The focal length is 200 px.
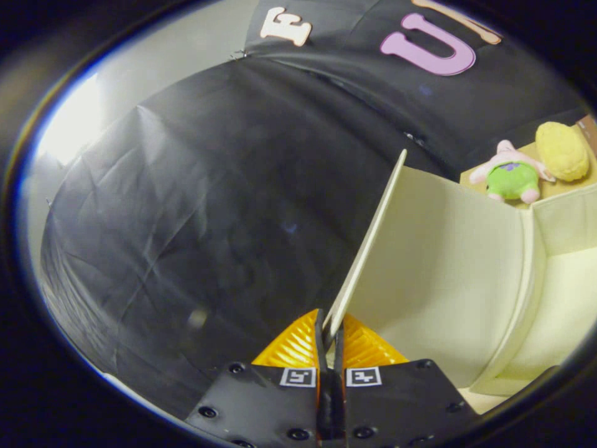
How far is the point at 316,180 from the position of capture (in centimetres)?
54.7

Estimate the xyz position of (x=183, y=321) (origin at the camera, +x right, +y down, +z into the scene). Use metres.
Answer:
(-0.298, 0.265, 0.392)

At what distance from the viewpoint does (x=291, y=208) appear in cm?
51.7

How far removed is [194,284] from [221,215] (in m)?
0.20

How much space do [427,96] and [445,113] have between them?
100 millimetres

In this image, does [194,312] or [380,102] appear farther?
[380,102]

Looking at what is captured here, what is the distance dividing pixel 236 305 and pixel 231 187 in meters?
0.33

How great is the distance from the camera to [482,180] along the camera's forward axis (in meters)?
0.35

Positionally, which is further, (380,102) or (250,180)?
(380,102)

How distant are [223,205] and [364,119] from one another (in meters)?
0.59

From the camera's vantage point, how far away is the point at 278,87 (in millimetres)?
613

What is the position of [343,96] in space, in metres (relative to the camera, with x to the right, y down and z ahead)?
(0.149, -0.576, 0.638)

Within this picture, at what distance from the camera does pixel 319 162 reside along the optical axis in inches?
22.11

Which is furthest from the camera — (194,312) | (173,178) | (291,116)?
(291,116)

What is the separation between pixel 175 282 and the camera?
1.378ft

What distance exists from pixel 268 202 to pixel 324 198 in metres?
0.15

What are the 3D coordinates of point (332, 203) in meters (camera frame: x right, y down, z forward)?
(0.090, -0.063, 0.539)

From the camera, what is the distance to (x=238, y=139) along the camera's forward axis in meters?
0.54

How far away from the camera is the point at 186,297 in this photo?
1.359ft

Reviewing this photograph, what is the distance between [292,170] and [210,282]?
1.281 feet

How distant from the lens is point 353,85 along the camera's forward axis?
629 mm

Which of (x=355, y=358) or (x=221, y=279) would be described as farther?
(x=221, y=279)

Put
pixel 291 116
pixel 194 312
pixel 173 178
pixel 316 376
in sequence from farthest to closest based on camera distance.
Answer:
pixel 291 116
pixel 173 178
pixel 194 312
pixel 316 376
